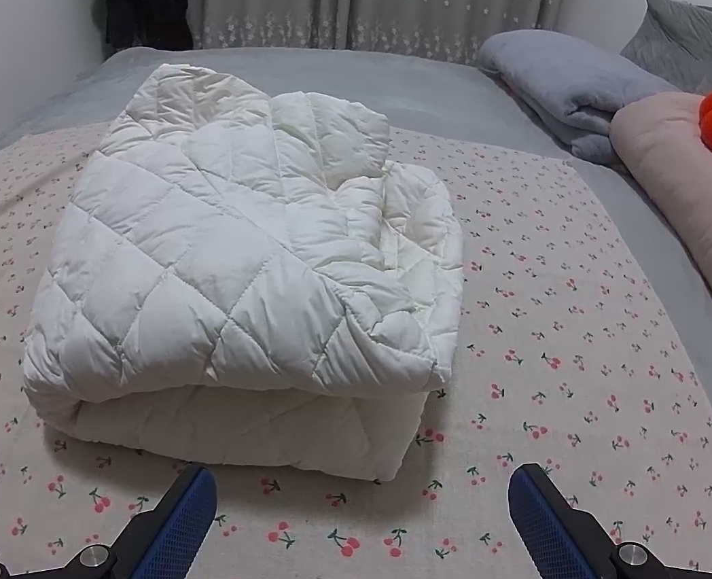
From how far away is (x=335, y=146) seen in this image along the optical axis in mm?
312

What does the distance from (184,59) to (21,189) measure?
952mm

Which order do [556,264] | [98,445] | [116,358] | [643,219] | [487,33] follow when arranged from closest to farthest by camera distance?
1. [116,358]
2. [98,445]
3. [556,264]
4. [643,219]
5. [487,33]

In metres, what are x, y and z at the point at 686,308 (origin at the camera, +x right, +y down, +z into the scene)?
(0.447, 0.007, 0.441)

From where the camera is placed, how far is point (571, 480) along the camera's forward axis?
0.27 metres

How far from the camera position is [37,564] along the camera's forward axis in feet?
0.61

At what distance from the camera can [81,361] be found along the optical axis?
197 millimetres

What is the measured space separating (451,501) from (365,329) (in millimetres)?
146

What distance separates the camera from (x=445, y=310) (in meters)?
0.24

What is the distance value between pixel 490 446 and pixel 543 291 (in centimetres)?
21.0

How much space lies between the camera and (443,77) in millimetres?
1183

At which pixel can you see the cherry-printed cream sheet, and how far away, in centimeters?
(552,423), 30.2 centimeters

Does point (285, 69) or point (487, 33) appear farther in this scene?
point (487, 33)

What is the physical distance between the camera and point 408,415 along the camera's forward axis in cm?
23.5

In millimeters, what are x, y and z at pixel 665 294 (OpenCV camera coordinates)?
(418, -9, 458)

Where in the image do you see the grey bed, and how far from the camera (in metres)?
[307,76], 1.068 metres

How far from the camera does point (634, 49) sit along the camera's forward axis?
1280 mm

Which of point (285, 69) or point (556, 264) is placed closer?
point (556, 264)

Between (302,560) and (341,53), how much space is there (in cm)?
153.2
